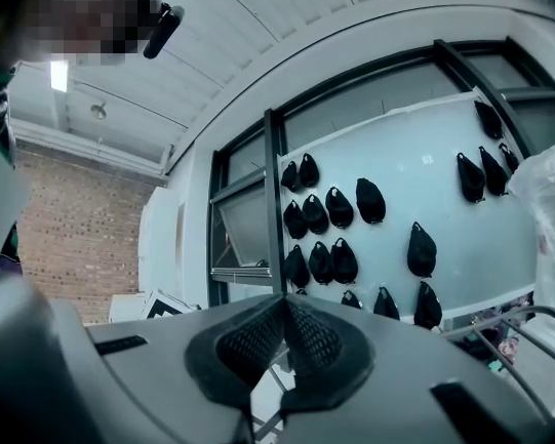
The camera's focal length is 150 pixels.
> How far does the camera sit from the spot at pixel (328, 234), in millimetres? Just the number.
947
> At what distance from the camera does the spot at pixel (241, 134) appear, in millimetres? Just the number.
1668
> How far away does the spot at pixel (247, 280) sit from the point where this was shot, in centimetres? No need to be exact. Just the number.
121
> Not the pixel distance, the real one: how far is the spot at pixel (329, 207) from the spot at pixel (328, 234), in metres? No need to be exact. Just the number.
0.17
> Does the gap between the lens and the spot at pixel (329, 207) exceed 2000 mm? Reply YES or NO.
NO
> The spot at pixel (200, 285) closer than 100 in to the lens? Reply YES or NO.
YES
